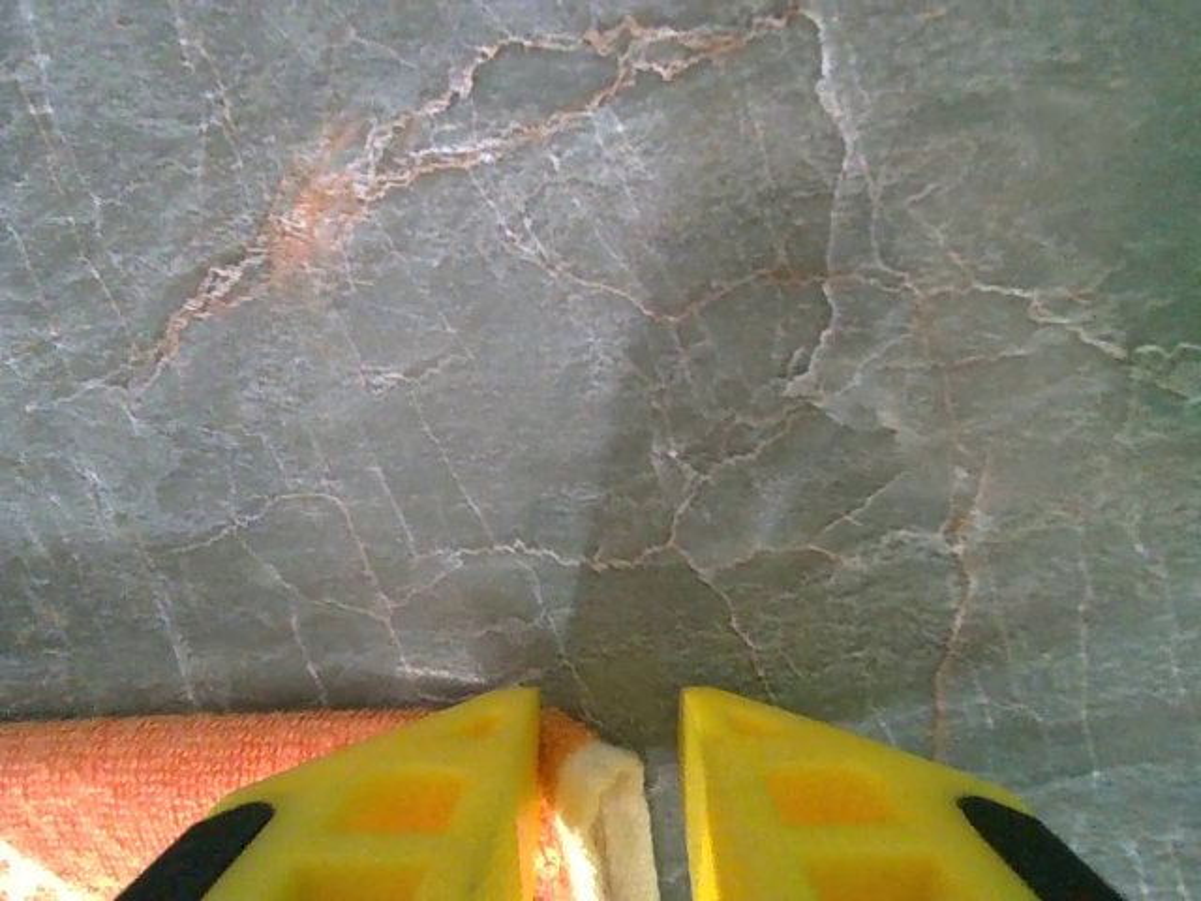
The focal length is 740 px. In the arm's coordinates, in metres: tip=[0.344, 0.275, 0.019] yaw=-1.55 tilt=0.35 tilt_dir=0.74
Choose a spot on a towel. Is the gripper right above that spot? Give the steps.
Towel: at (98, 793)
Where the gripper would land: (611, 720)
Error right in the image ≈ -0.069 m
Error up in the image ≈ -0.014 m
Image right, in the arm's axes = (cos(yaw), sin(yaw)) = (cos(-1.55), sin(-1.55)) = (0.021, -1.000)
Image up, in the arm's axes = (-sin(yaw), cos(yaw)) = (1.000, 0.021)
Move = error right * image right + error up * image up = -0.069 * (0.021, -1.000) + (-0.014) * (1.000, 0.021) = (-0.015, 0.069) m
New position = tip + move = (0.344, 0.275) + (-0.015, 0.069) = (0.329, 0.344) m
Length of the move = sqrt((-0.015)^2 + 0.069^2) = 0.071 m
Lined up (within 0.02 m)? 0.071 >= 0.02, so no
